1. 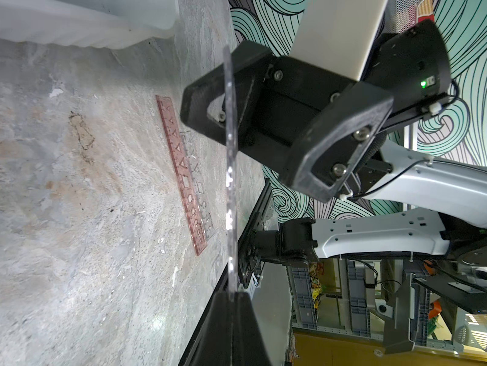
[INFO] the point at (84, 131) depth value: 16.5 cm
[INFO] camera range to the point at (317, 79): 14.0 cm
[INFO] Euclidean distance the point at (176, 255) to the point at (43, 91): 19.6 cm
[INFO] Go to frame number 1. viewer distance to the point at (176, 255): 25.4 cm
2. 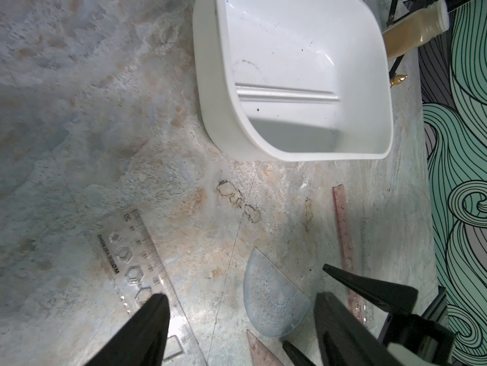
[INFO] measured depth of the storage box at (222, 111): 13.4 cm
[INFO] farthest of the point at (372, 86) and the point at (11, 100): The point at (372, 86)
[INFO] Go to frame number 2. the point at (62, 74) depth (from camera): 12.6 cm
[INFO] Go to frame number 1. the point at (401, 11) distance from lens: 48.0 cm
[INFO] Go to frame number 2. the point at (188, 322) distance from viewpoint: 15.8 cm
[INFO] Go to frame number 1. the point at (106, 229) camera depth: 17.3 cm
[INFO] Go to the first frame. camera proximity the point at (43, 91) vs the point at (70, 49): The point at (43, 91)
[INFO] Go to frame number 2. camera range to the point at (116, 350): 6.2 cm
